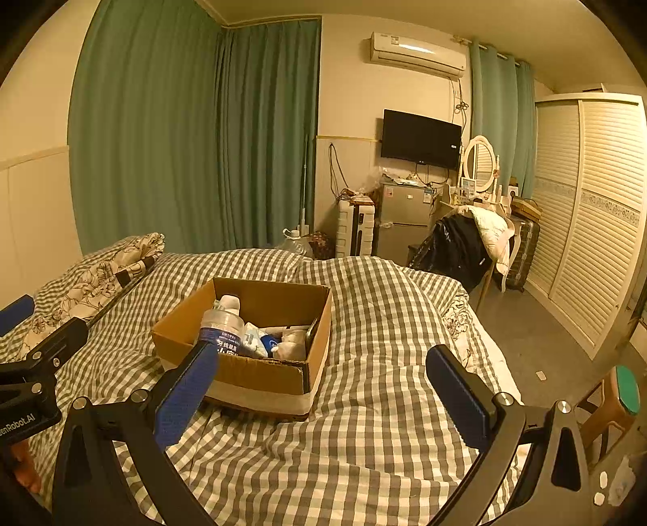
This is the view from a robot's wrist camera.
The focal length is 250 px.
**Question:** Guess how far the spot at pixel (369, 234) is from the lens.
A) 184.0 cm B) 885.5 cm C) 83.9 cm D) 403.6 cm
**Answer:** A

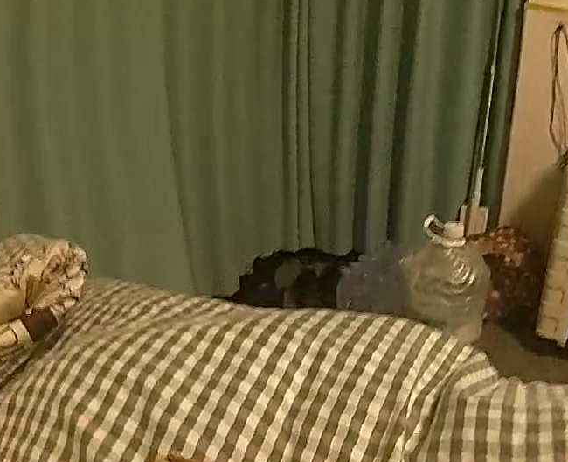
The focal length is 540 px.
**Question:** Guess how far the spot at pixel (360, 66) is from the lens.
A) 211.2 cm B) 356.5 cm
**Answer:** A

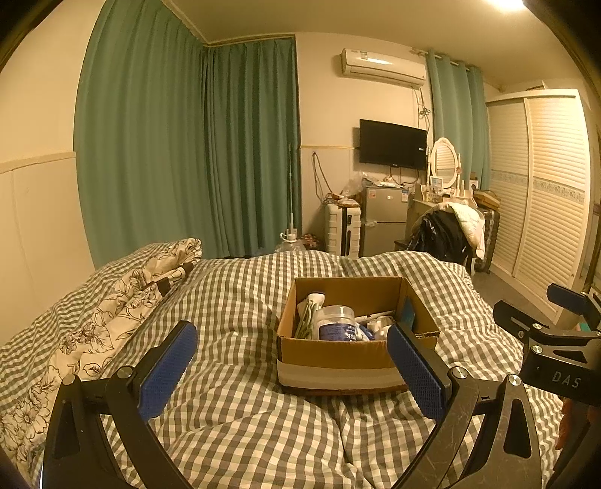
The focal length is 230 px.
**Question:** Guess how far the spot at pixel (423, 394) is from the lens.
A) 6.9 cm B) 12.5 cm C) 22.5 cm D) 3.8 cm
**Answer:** A

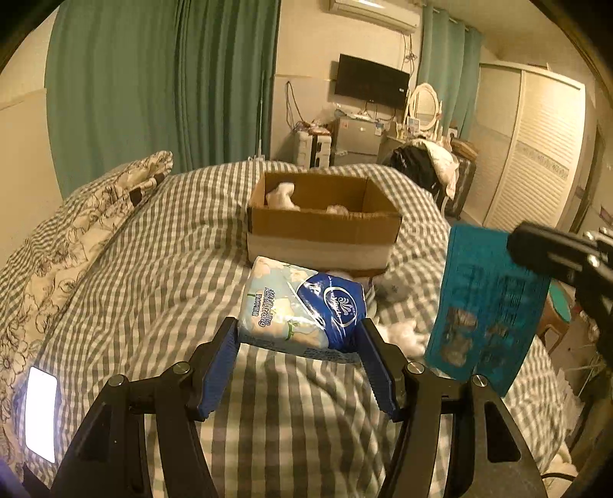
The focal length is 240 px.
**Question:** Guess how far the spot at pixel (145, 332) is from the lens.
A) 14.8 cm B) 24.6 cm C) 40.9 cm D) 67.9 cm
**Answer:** B

